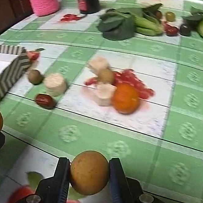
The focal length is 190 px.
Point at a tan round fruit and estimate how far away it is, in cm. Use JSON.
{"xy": [89, 172], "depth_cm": 10.3}
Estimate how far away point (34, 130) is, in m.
0.223
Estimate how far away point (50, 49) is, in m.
0.339
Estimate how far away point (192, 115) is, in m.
0.202
